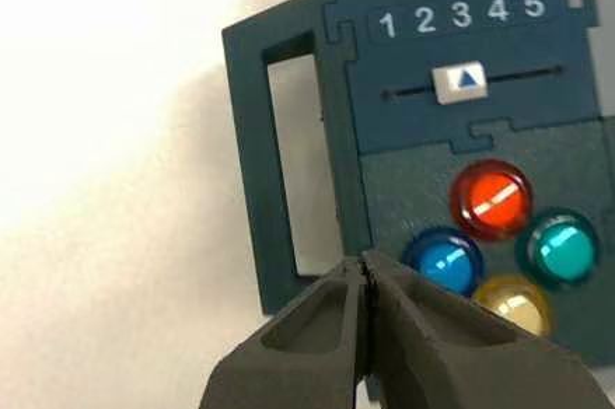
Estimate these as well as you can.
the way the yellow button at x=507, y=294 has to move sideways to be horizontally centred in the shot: left.
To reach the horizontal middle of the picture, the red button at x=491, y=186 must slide left.
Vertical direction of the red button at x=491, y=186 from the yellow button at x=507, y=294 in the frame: up
